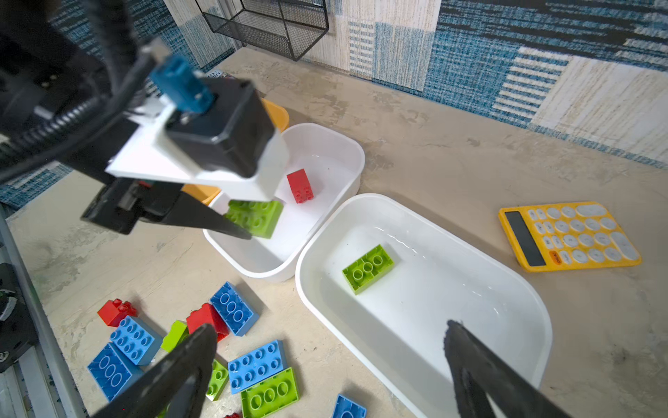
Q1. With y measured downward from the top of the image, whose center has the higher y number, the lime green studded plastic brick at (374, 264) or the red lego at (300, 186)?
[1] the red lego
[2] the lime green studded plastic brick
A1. 2

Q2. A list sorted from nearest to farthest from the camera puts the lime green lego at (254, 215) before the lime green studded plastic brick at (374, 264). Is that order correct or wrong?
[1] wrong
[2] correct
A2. 2

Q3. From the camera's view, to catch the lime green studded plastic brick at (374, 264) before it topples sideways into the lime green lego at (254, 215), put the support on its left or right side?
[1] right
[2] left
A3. 2

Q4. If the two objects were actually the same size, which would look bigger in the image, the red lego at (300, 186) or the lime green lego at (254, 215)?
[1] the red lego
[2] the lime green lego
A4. 2

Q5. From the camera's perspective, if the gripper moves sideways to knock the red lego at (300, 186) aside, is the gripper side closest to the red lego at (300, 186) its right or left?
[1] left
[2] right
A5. 1

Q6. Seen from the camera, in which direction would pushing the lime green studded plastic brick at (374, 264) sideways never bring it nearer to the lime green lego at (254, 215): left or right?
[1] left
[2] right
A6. 2

